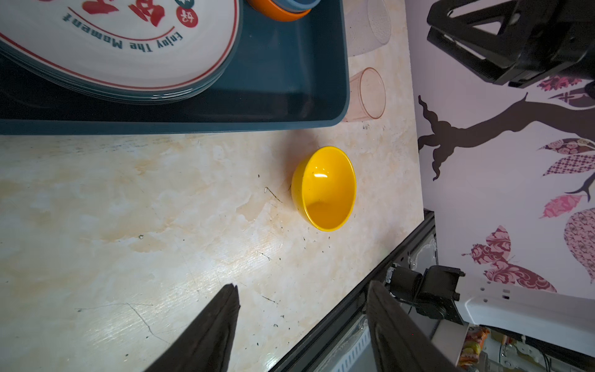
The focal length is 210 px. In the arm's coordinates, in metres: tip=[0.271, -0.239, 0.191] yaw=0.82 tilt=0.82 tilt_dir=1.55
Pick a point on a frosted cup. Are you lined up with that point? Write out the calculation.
Frosted cup: pixel (366, 86)
Spot straight below the gripper: (196, 232)
Gap right in the picture ≈ 0.210 m
Gap up in the picture ≈ 0.188 m
Picture right, in the arm's axes = (cos(yaw), sin(yaw)) = (cos(0.82), sin(0.82)) = (0.682, 0.731)
Picture up, in the arm's axes = (-sin(yaw), cos(yaw)) = (-0.731, 0.682)
Move = gap right · picture right + gap up · picture up = 0.210 · (0.682, 0.731) + 0.188 · (-0.731, 0.682) = (0.006, 0.282) m
Target = tip + move = (0.271, -0.239) + (0.006, 0.282) = (0.277, 0.043) m
Distance to move = √(0.006² + 0.282²) = 0.282 m
Lined up (within 0.02 m)? 0.282 ≥ 0.02, so no
